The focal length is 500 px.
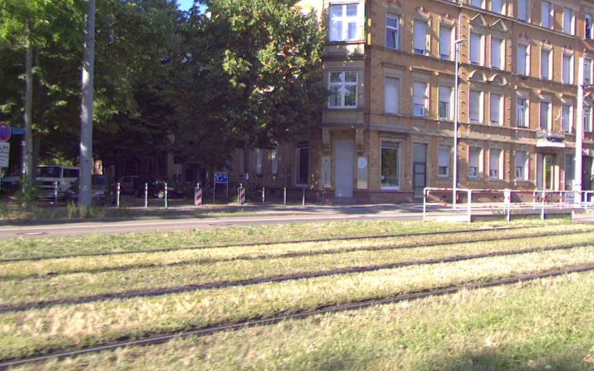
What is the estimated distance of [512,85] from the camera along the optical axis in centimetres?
3575

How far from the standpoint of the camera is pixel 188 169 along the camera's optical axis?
4958 centimetres

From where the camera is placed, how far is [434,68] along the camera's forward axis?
3172 cm

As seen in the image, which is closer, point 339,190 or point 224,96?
point 224,96

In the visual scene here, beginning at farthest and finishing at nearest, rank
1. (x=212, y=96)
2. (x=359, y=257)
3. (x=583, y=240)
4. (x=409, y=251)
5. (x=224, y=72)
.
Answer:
(x=212, y=96) > (x=224, y=72) > (x=583, y=240) > (x=409, y=251) > (x=359, y=257)

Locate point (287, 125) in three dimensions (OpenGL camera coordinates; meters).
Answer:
(-0.51, 3.04, -26.27)

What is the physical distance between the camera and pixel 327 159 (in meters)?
29.6

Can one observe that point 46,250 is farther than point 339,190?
No

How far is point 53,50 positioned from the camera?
74.4 feet

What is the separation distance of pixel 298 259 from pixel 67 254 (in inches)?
141

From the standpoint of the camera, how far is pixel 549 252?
9036mm

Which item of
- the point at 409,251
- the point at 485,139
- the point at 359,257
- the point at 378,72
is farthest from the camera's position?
the point at 485,139

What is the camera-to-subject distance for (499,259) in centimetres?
810

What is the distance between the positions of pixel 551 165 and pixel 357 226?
31388 millimetres

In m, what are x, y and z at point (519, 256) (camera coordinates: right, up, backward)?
(3.73, -1.14, -8.43)

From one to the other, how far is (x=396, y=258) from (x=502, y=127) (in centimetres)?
3060

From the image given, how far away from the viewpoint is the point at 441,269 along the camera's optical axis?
6.99 meters

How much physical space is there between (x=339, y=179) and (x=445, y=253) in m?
21.1

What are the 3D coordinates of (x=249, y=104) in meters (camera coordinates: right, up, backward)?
(-2.25, 3.69, -23.41)

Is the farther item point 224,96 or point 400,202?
point 400,202

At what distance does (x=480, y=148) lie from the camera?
112ft

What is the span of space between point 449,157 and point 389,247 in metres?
24.9

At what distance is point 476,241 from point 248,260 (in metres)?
5.26
